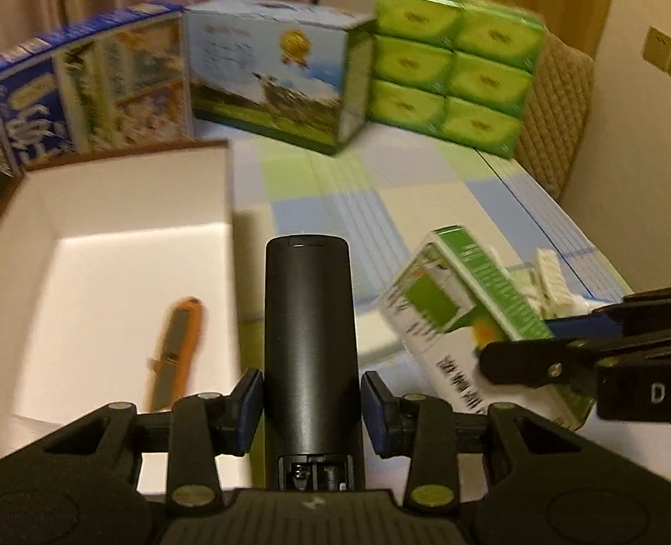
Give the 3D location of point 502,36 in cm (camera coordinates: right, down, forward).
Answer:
(25.7, -35.8, 50.8)

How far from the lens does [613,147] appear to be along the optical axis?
0.86 m

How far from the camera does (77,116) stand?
0.41 metres

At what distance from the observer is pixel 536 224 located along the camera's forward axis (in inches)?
21.55

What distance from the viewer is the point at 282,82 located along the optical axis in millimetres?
544

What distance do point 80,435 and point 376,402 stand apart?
0.08 metres

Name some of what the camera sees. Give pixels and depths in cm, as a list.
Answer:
- black cylinder (309, 326): 15.6 cm
- orange utility knife (177, 351): 33.8 cm

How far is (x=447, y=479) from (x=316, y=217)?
0.46 m

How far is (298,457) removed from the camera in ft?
0.43

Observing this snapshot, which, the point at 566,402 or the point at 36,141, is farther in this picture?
the point at 36,141

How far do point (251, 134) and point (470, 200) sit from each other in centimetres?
36.0

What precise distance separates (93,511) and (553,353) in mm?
159

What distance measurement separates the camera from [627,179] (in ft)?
2.78

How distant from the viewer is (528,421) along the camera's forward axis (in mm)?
85

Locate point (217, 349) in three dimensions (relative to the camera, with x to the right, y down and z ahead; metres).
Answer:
(-0.110, 0.072, 0.365)

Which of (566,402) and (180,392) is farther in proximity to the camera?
(180,392)

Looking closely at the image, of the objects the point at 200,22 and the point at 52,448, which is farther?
the point at 200,22

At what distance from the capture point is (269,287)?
17.2 cm
